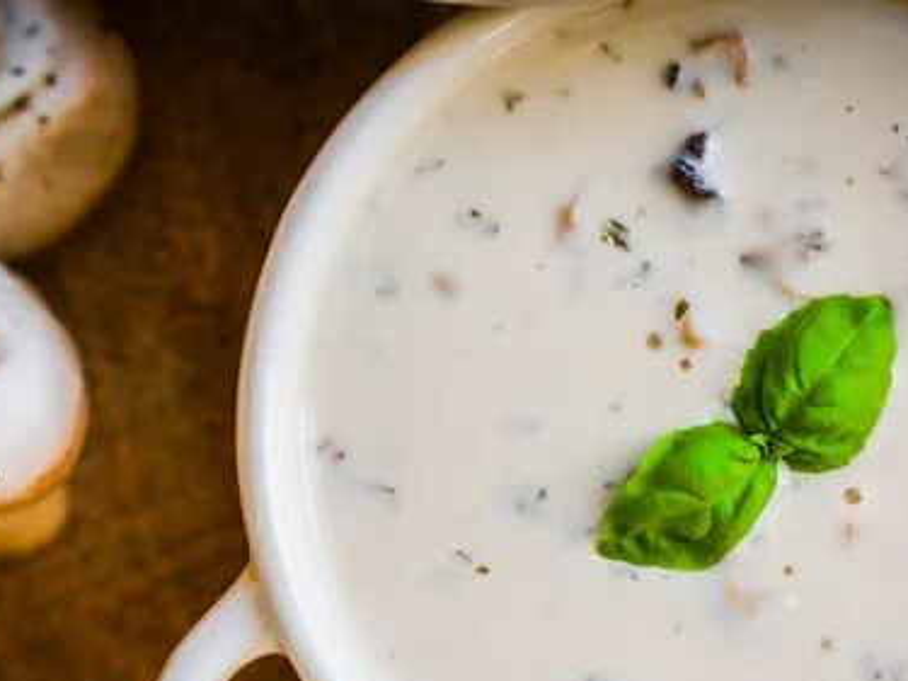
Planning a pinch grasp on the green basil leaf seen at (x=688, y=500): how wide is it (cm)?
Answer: roughly 1.6 centimetres
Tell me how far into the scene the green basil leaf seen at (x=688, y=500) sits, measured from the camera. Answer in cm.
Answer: roughly 35.7 centimetres
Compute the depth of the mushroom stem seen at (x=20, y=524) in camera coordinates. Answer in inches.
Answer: roughly 17.4 inches
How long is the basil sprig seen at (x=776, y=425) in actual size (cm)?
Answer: roughly 4.5 centimetres
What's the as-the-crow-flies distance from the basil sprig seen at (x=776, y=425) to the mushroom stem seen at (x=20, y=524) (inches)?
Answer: roughly 5.3 inches
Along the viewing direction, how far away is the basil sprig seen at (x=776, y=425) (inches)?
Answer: roughly 14.2 inches
